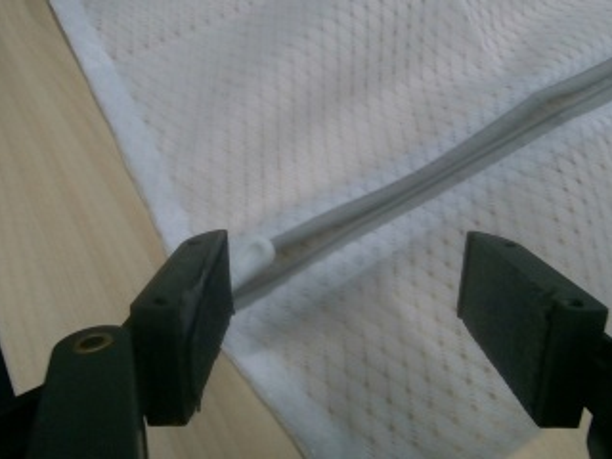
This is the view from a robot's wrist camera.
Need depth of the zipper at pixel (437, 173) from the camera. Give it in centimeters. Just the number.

15.0

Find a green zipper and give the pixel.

Not in frame.

